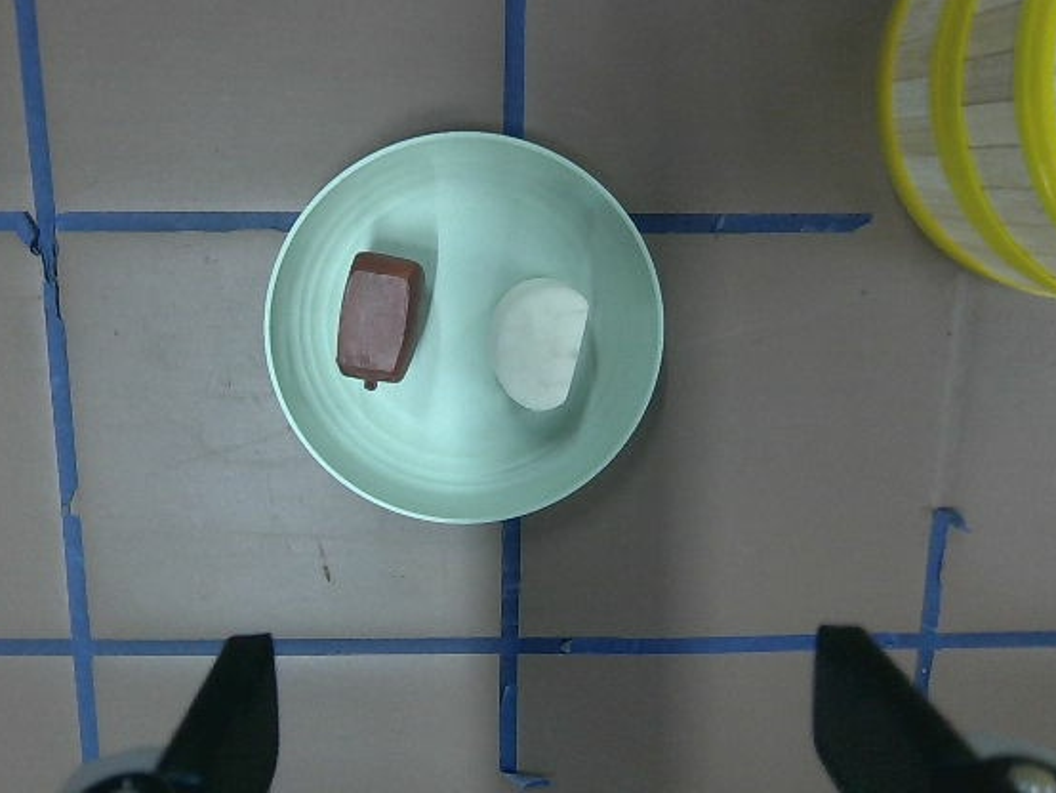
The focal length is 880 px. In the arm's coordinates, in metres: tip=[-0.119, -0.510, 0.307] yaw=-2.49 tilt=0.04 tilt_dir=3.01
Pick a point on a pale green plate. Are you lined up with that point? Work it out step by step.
Pale green plate: pixel (496, 212)
Going straight down, the gripper lands at: (481, 366)
Error right in the picture ≈ 0.009 m
Error up in the picture ≈ 0.080 m
Picture right, in the arm's axes = (cos(yaw), sin(yaw)) = (cos(-2.49), sin(-2.49)) = (-0.795, -0.606)
Picture up, in the arm's axes = (-sin(yaw), cos(yaw)) = (0.606, -0.795)
Move = error right × picture right + error up × picture up = 0.009 × (-0.795, -0.606) + 0.080 × (0.606, -0.795) = (0.041, -0.069) m
New position = tip + move = (-0.119, -0.510) + (0.041, -0.069) = (-0.078, -0.579) m
Distance to move = √(0.041² + (-0.069)²) = 0.080 m
Lined up (within 0.02 m)? 0.080 ≥ 0.02, so no
